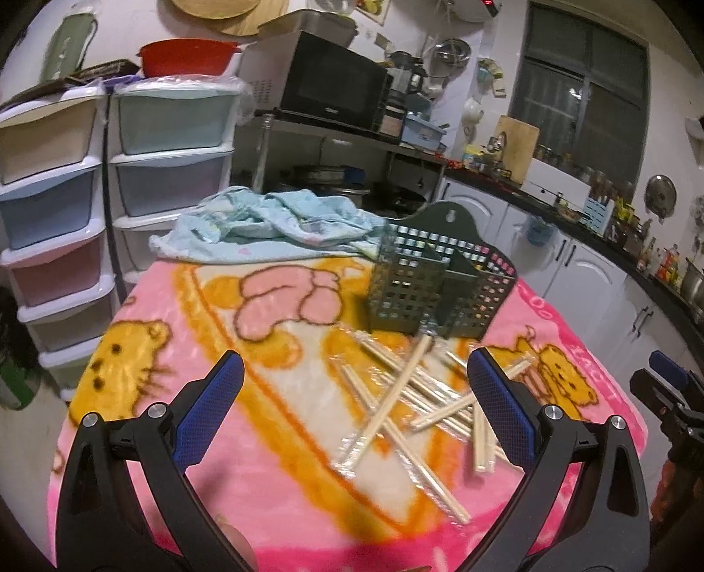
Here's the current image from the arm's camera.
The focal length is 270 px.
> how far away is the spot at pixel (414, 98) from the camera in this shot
It's 118.7 centimetres away.
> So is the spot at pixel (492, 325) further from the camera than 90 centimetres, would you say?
no
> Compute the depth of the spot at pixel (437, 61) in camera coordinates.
Roughly 133.1 centimetres.
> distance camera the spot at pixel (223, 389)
The spot at pixel (223, 389) sits about 8.8 centimetres away.
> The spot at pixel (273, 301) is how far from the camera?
Around 33.0 centimetres.
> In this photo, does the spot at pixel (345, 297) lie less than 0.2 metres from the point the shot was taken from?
no
